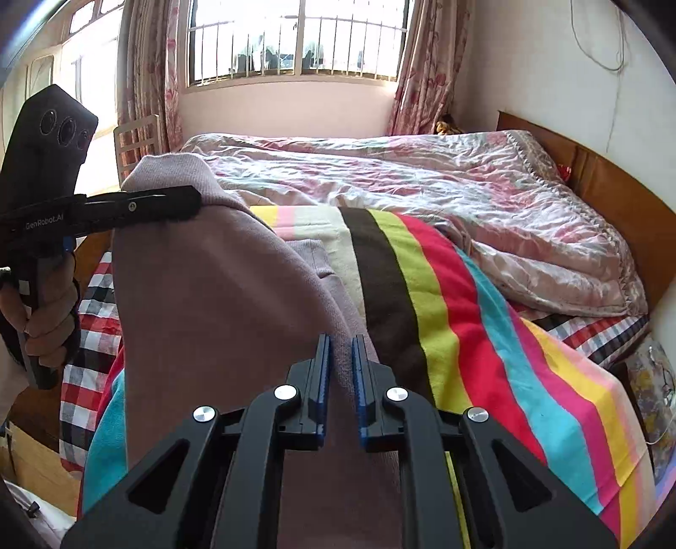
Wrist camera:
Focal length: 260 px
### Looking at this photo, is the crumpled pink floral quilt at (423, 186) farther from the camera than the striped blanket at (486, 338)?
yes

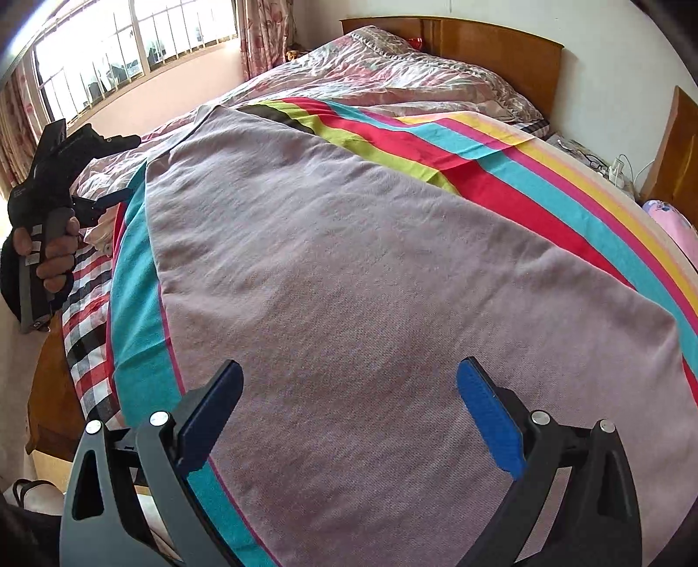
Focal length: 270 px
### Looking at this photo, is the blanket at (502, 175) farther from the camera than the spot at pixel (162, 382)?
yes

